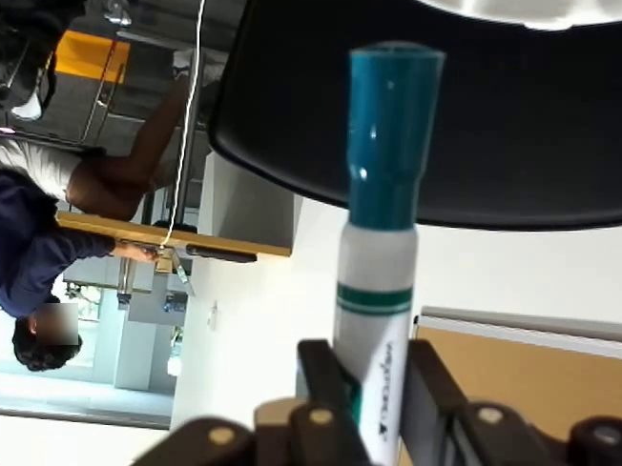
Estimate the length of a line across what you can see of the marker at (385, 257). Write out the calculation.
Real size ≈ 1.6 cm
Edge pixels: (339, 253), (415, 261)
Size in pixels = √((415 − 339)² + (261 − 253)²) = 76 px
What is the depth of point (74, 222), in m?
2.33
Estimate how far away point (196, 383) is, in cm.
389.5
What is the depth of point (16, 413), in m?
5.51
